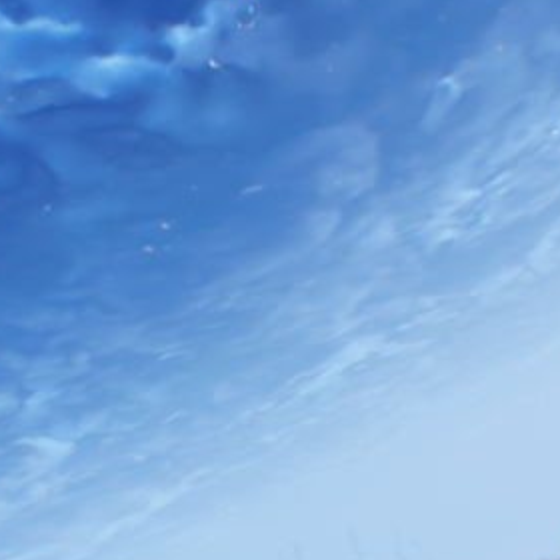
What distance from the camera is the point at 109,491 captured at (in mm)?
27614

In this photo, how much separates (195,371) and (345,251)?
6124 mm

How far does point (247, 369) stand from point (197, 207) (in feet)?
33.9

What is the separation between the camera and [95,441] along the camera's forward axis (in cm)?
2113

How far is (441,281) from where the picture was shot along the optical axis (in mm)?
23120

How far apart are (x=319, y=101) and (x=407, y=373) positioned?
23.7 m

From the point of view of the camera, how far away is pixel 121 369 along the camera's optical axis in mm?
17152

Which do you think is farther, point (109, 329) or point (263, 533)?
point (263, 533)

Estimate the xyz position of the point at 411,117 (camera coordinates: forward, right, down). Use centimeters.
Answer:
(1356, 247, -310)

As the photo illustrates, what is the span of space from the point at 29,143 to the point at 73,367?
7910 mm

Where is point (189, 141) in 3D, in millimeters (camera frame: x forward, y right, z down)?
(10907, -1575, -2249)

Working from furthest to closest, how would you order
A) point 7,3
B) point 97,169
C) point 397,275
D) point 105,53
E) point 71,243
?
point 397,275 → point 71,243 → point 97,169 → point 105,53 → point 7,3

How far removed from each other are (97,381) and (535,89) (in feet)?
41.1

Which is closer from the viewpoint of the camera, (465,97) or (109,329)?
(465,97)

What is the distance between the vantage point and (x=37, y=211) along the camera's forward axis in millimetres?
10450

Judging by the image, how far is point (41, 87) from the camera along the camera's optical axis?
28.2 ft

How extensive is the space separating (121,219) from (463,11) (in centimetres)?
669

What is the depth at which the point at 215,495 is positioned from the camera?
131 ft

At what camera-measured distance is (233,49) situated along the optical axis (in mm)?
9768

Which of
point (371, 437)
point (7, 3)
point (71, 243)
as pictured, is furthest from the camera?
point (371, 437)

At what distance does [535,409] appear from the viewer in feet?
268

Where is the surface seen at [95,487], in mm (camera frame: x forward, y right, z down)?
(26046, -8039, 9000)
